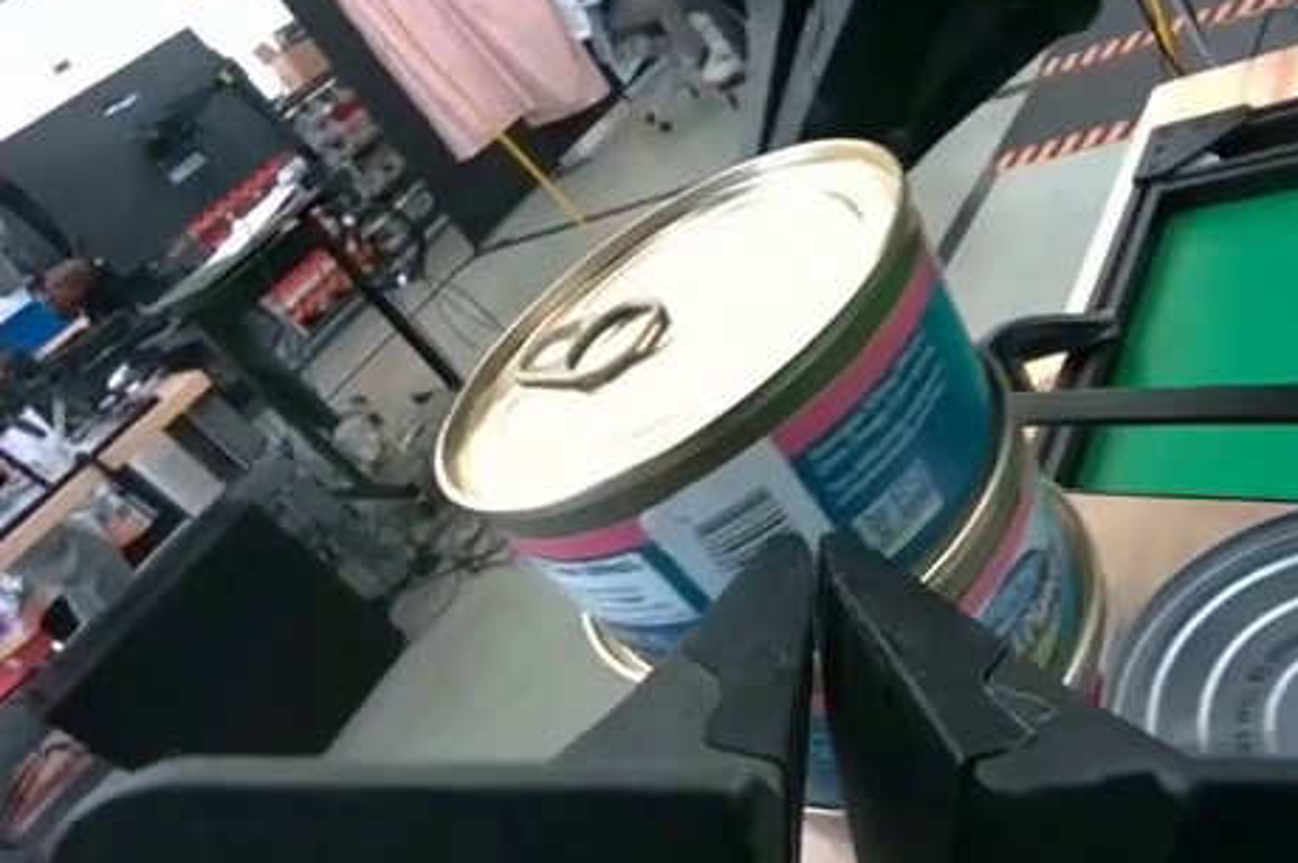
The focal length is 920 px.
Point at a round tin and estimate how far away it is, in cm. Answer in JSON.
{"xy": [726, 399], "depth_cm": 11.1}
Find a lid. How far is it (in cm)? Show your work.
Position in the image: (687, 308)
Endpoints: (447, 493), (894, 158)
Span in pixels = √((894 − 447)² + (493 − 158)²) = 559 px
Physical span ≈ 8.3 cm
Depth = focal length × physical span ÷ span in pixels = 920 × 8.3 ÷ 559 = 13.7 cm
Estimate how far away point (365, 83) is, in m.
4.459
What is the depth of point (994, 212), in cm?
245.7
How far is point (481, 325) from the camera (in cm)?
382.9
